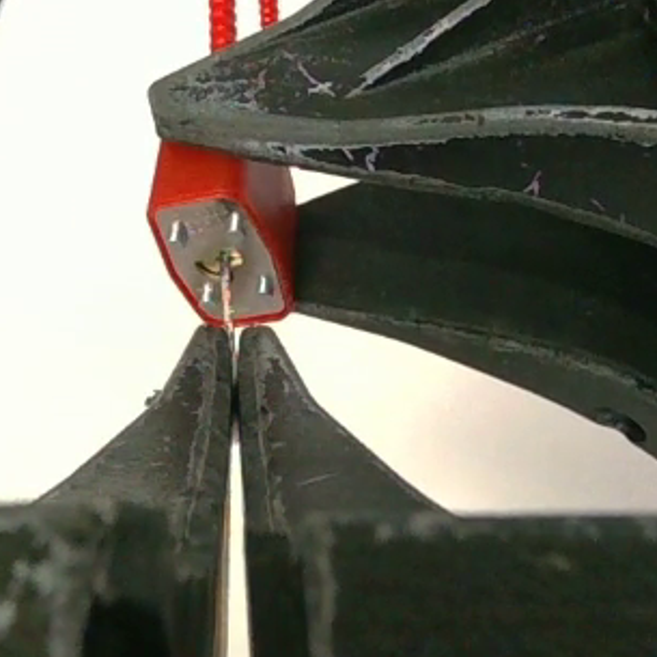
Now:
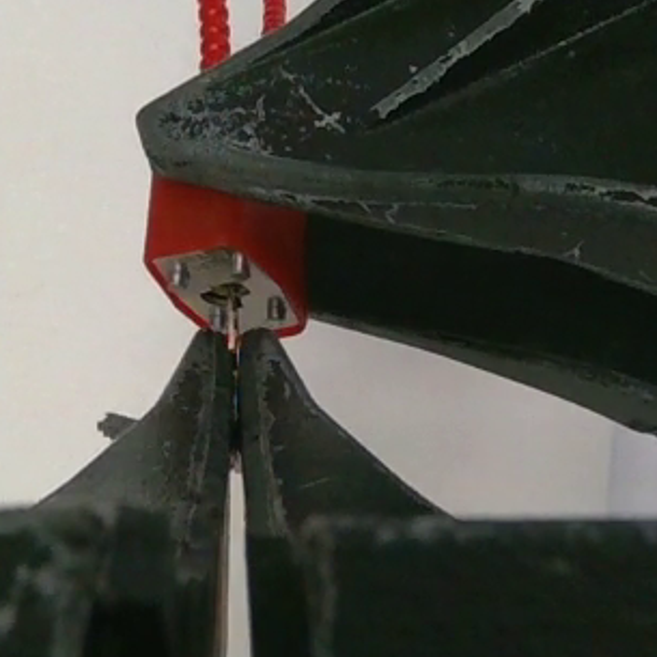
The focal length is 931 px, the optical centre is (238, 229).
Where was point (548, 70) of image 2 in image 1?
moved
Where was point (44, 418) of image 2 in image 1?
hidden
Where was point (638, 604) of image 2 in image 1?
on the gripper
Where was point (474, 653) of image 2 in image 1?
on the gripper
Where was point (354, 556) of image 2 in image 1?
on the gripper
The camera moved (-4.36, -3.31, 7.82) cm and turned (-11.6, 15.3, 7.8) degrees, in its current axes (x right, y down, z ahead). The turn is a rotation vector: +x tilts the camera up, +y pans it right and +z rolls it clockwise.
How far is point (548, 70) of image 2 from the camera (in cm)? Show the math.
In image 1: it moved, so can't triangulate
Depth ≈ 12.2 cm
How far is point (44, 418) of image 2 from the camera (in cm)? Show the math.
In image 1: hidden, so can't triangulate
Depth ≈ 37.9 cm
